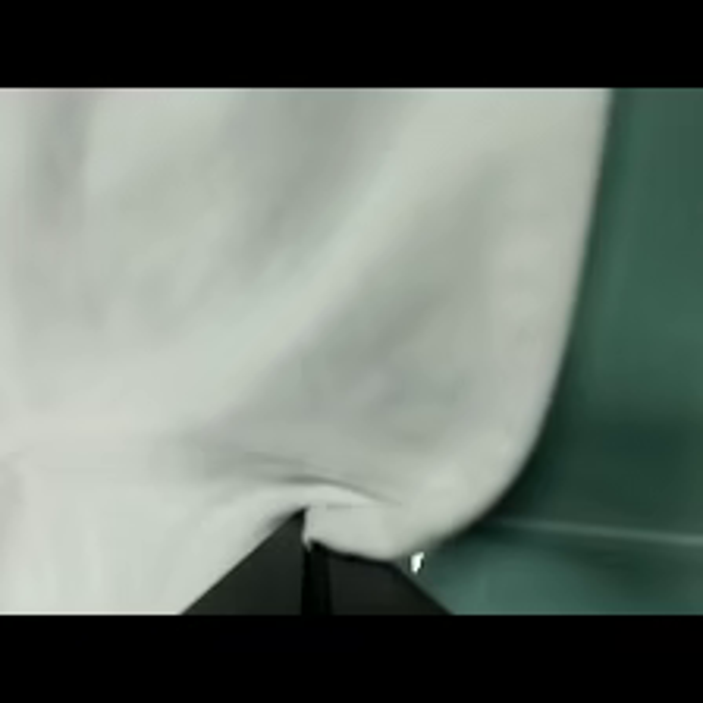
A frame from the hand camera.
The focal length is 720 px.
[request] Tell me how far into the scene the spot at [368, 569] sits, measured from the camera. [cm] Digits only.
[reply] 15.1
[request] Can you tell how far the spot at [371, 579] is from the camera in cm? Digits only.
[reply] 14.7
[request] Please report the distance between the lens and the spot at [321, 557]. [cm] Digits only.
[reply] 16.1
